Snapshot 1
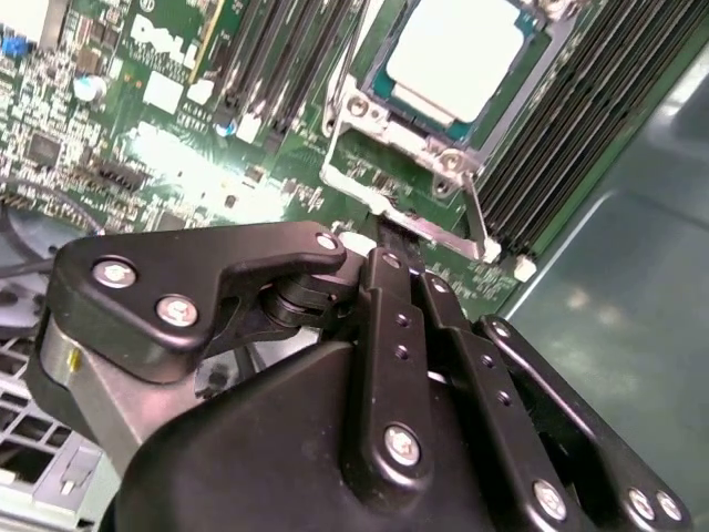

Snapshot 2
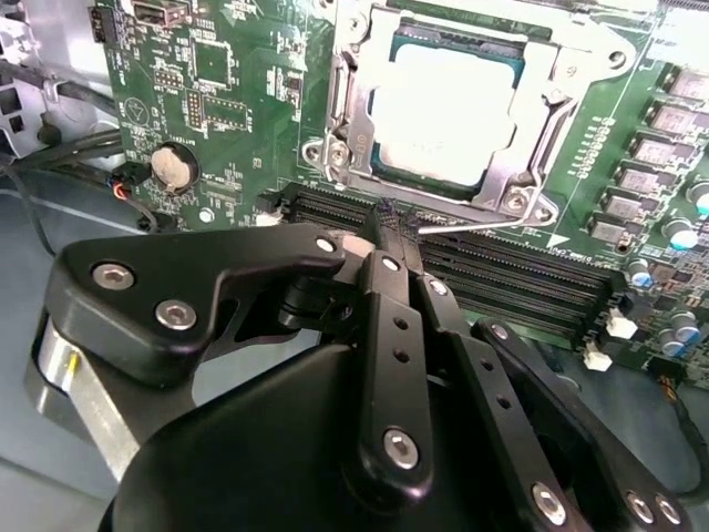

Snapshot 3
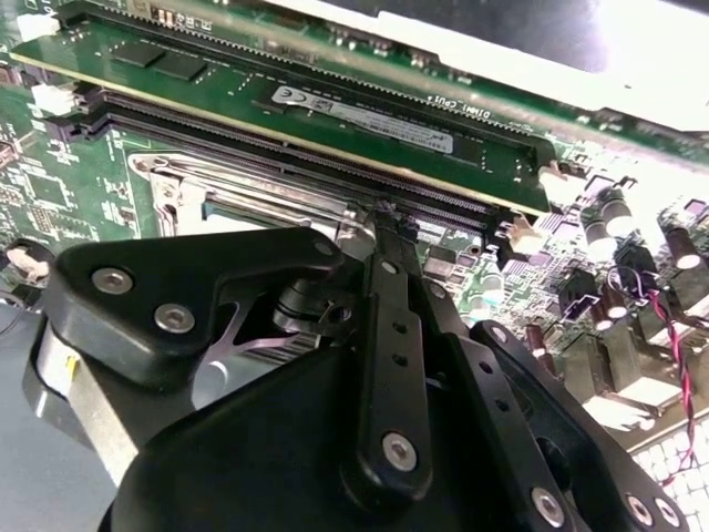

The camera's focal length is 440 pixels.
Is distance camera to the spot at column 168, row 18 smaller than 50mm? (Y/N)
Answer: N
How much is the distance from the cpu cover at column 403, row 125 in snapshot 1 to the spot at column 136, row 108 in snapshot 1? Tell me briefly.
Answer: Best guess: 110mm.
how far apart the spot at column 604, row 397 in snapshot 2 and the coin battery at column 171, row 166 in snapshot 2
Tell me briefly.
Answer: roughly 215mm
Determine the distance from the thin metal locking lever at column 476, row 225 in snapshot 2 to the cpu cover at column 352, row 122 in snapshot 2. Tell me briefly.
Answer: It's about 63mm.
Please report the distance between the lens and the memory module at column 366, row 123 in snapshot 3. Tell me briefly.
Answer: Somewhere near 112mm.
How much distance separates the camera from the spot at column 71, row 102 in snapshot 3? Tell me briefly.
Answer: Close to 129mm.
